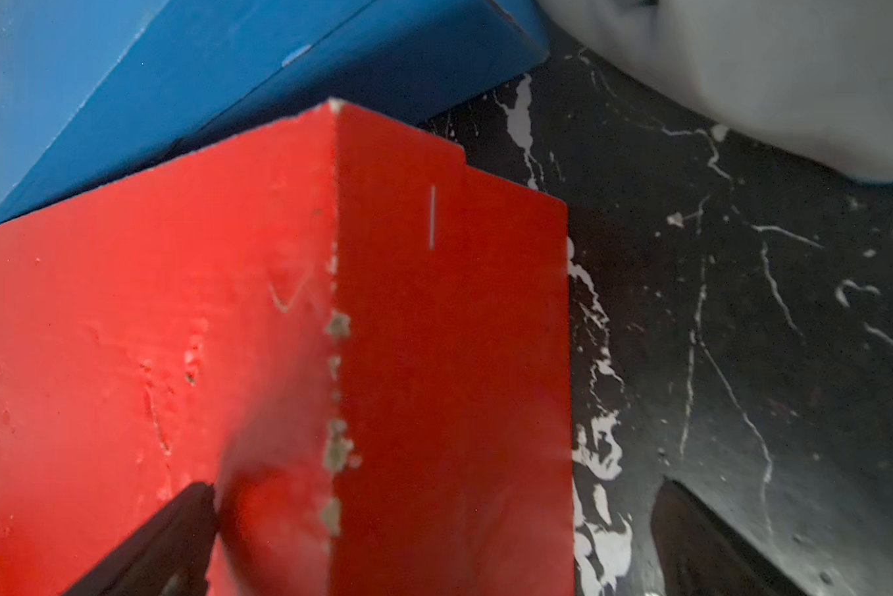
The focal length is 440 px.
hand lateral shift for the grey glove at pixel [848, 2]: 98 mm to the right.
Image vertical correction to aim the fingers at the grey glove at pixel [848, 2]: Up.
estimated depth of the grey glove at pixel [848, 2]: 107 mm.
